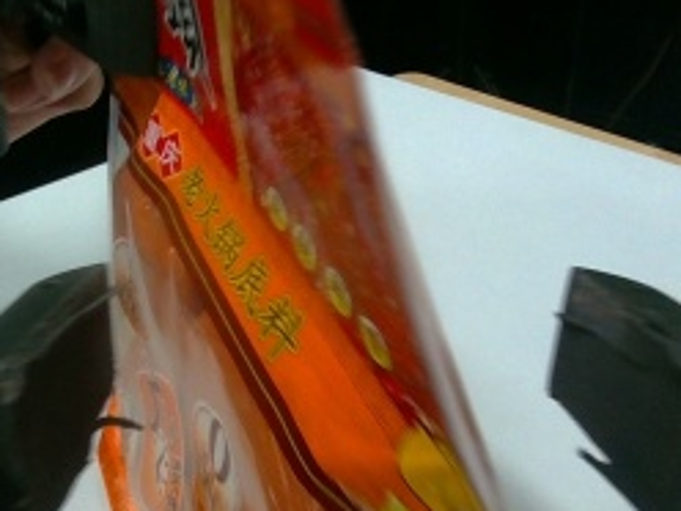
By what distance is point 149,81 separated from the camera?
149 millimetres

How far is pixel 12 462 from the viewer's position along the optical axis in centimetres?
6.3

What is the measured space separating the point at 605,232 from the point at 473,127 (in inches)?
7.21

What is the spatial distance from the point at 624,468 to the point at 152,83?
129 mm

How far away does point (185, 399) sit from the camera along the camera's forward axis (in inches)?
6.27

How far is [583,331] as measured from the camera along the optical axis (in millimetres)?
88

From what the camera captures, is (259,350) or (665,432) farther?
(259,350)

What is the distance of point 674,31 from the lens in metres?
1.40

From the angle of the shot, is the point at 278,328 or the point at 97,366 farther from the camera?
the point at 278,328

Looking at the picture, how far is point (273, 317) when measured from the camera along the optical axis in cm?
12.8

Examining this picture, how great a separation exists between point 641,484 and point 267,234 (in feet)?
0.26

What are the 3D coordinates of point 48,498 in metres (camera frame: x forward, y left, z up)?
(0.069, 0.036, -0.030)

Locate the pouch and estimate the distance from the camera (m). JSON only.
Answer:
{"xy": [297, 317], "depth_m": 0.124}

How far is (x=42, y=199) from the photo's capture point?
0.51 m

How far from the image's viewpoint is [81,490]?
270mm

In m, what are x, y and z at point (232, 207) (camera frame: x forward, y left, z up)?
(0.133, 0.025, 0.011)

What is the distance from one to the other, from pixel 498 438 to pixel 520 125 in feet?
1.11

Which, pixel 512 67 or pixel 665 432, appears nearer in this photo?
pixel 665 432
